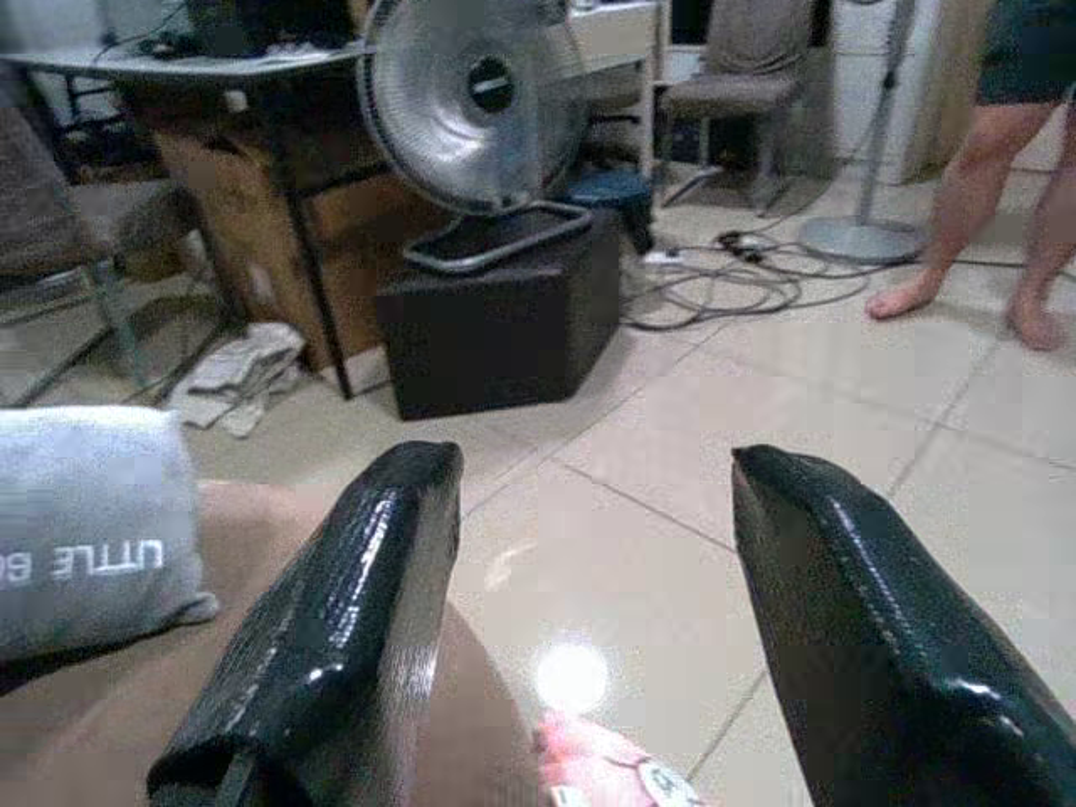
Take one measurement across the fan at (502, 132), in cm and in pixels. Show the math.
Real size ≈ 38.7 cm
Opposite edges: (375, 139), (584, 129)
Size in the image = sqrt((584 - 375)^2 + (139 - 129)^2) = 209 px
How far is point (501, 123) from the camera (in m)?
1.207
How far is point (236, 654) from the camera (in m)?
0.062
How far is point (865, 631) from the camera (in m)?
0.061
